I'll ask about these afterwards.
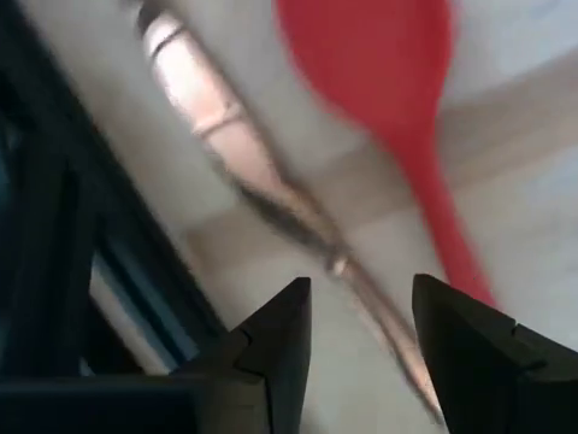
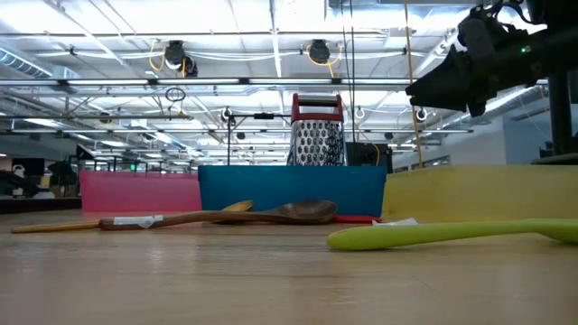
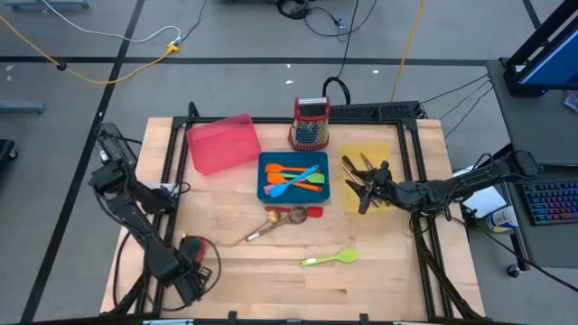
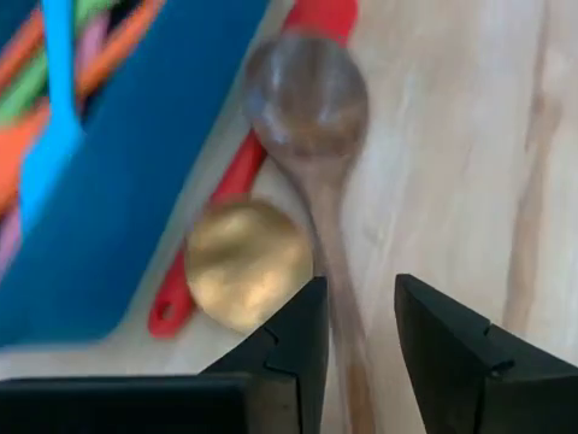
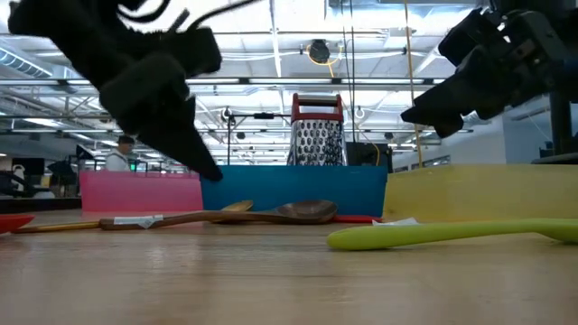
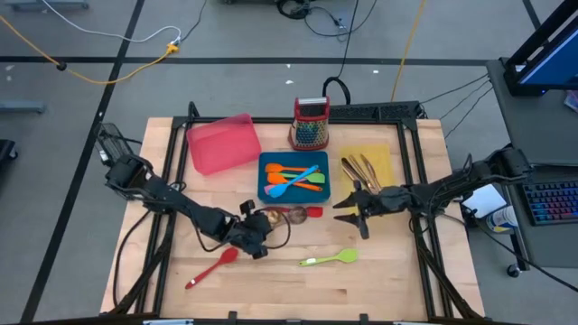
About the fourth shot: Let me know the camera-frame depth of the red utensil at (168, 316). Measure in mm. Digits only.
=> 157
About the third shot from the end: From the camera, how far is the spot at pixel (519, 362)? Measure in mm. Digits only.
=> 57
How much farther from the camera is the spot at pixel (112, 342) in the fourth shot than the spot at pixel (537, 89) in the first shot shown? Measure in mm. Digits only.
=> 61
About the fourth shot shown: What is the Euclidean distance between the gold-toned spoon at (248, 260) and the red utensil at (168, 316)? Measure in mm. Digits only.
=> 40
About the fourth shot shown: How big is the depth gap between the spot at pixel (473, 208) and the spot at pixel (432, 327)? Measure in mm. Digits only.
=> 83
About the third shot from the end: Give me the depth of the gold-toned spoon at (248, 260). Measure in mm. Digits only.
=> 150
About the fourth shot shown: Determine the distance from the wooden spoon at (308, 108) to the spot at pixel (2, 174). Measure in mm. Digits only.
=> 144
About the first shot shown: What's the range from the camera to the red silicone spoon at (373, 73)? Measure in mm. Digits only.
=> 113
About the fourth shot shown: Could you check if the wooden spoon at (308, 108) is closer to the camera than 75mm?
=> No.
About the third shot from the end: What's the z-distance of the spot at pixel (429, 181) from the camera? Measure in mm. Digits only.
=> 167
